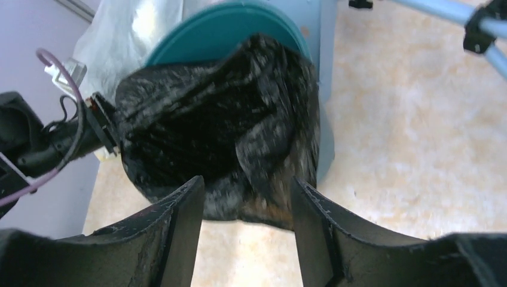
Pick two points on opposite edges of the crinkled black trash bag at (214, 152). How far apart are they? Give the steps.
Real size ≈ 15.4 cm
Edges: (208, 219), (223, 60)
Size in the image = √((223 − 208)² + (219 − 60)²) = 160 px
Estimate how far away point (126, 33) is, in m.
0.454
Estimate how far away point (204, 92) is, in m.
0.269
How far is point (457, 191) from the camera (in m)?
0.380
